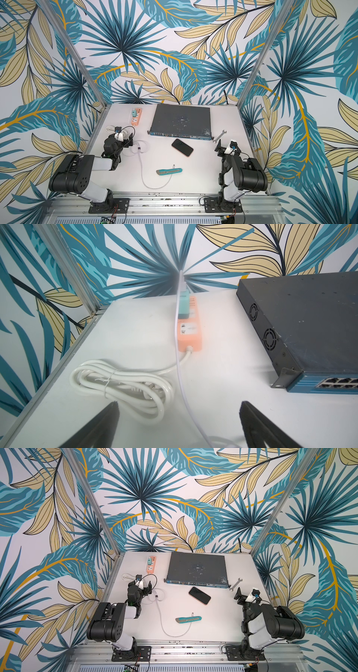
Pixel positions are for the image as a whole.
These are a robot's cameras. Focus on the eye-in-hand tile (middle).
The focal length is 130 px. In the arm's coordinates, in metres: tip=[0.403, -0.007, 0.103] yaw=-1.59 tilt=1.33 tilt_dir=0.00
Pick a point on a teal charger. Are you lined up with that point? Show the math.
Teal charger: pixel (183, 306)
Where the gripper would land if lowered straight down: (183, 438)
Gap right in the image ≈ 0.008 m
Gap up in the image ≈ 0.184 m
Image right, in the arm's axes = (cos(yaw), sin(yaw)) = (cos(-1.59), sin(-1.59)) = (-0.019, -1.000)
Image up, in the arm's axes = (-sin(yaw), cos(yaw)) = (1.000, -0.019)
Move = gap right · image right + gap up · image up = 0.008 · (-0.019, -1.000) + 0.184 · (1.000, -0.019) = (0.184, -0.011) m
Goal = tip + move = (0.403, -0.007) + (0.184, -0.011) = (0.587, -0.018) m
Distance to move = √(0.184² + (-0.011)²) = 0.184 m
Lined up (within 0.02 m)? 0.184 ≥ 0.02, so no
